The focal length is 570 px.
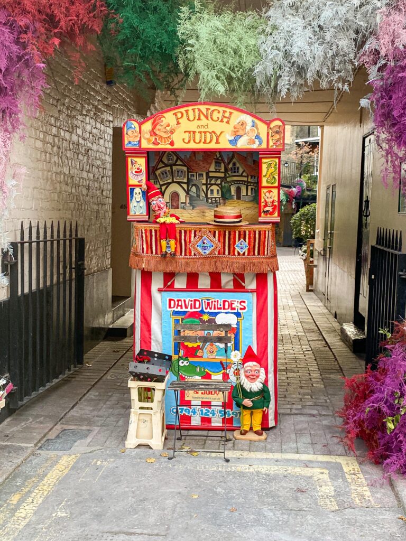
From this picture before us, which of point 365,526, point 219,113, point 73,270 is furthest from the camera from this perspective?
point 73,270

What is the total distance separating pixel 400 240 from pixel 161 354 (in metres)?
2.67

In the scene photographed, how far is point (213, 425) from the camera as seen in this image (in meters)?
5.61

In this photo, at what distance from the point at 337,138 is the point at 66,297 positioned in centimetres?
780

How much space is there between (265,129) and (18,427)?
12.3ft

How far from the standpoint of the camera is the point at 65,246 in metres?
7.04

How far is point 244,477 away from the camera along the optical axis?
15.3 ft

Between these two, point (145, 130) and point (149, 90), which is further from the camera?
point (149, 90)

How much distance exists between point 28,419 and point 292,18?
4.75 m

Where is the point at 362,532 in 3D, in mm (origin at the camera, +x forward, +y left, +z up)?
(3893, -1087, -1787)

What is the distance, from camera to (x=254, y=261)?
5387mm

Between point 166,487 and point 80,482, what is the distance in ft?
2.29

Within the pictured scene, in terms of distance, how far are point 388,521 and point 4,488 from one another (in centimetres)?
290

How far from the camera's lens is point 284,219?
36312mm

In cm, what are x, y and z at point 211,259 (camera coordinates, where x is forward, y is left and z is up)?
(543, -8, 11)

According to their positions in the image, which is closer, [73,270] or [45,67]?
[45,67]

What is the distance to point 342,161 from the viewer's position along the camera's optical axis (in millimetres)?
11859

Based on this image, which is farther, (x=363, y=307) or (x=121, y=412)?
(x=363, y=307)

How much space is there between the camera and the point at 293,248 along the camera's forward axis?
35531mm

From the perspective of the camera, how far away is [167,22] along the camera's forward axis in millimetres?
5758

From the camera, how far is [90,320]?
8.91m

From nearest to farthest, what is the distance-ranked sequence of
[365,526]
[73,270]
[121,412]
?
[365,526] → [121,412] → [73,270]

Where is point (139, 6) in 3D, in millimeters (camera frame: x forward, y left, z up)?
(5680, 634, 2629)
